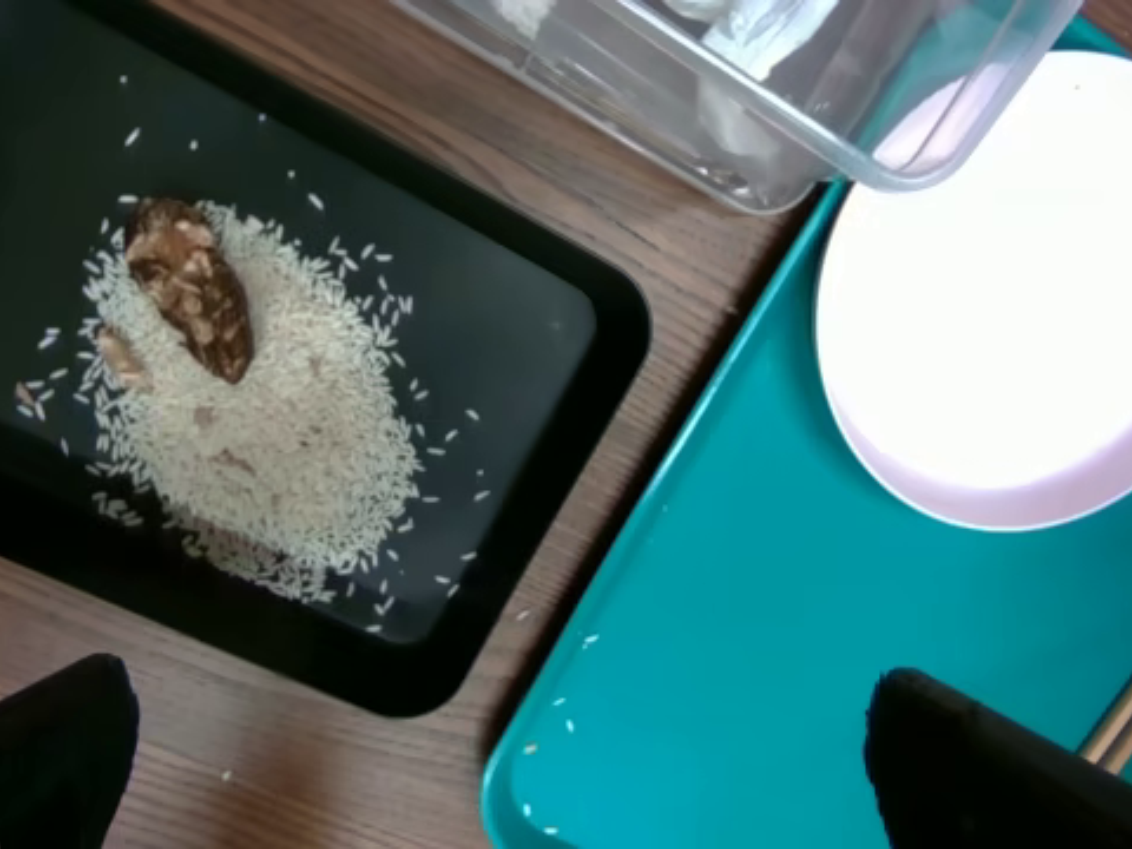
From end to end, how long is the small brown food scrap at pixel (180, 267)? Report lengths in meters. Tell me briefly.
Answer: Estimated 0.070 m.
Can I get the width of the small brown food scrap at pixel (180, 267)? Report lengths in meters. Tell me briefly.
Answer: Roughly 0.028 m.
